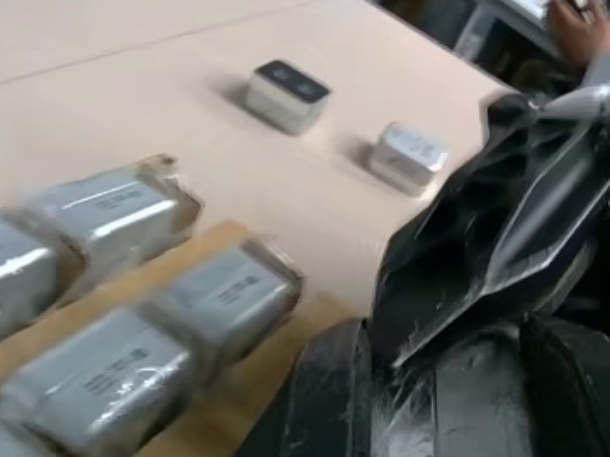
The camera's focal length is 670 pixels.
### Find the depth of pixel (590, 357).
7.8 cm.

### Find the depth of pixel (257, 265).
21.4 cm.

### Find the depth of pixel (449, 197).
11.4 cm.

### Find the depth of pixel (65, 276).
19.3 cm.

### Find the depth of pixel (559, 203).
11.7 cm.

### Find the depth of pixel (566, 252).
11.6 cm.

